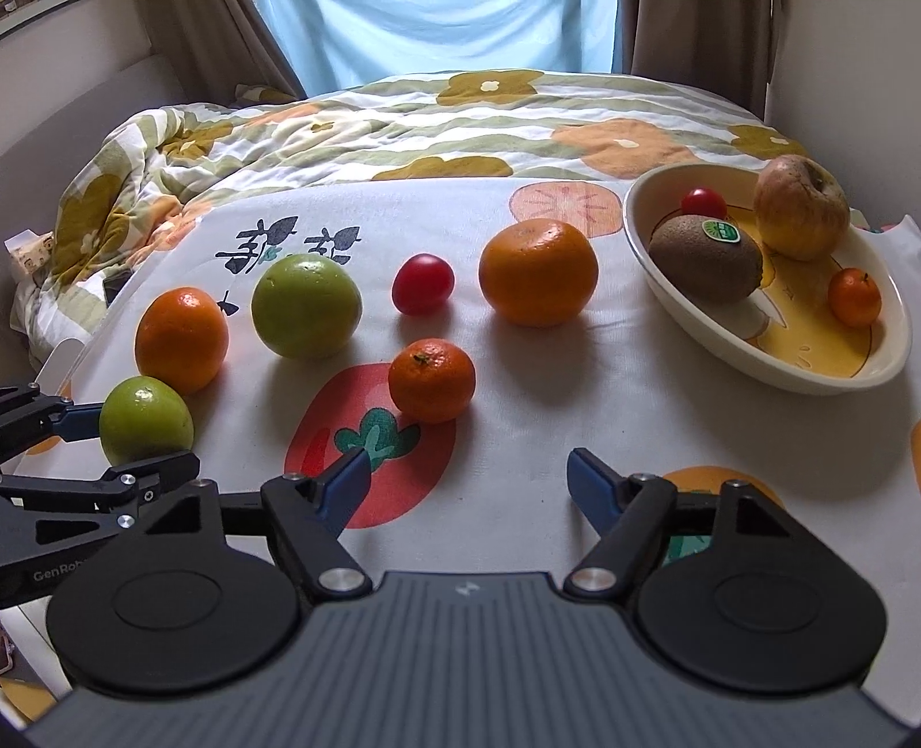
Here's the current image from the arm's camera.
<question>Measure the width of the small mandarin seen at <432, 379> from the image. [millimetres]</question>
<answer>About 36mm, judging by the image.</answer>
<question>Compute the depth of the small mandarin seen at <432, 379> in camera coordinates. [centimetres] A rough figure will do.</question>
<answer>Maybe 17cm.</answer>
